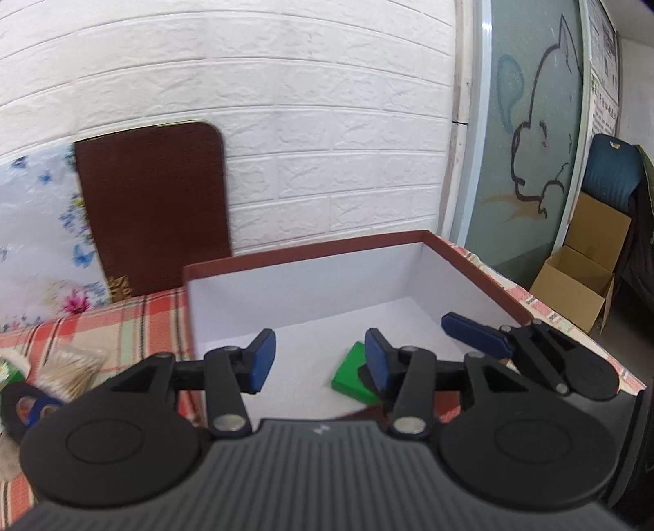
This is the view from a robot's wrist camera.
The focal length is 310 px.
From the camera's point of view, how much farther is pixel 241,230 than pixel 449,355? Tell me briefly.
Just about 0.151 m.
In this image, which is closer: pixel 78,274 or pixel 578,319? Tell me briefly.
Pixel 78,274 is closer to the camera.
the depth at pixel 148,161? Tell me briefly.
Around 0.338 m.
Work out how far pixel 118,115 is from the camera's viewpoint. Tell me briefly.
The camera is 0.306 m from pixel 118,115.
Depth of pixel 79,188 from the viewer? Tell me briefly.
It's about 0.301 m away.
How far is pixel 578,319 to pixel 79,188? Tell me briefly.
Roughly 1.374 m in a straight line.
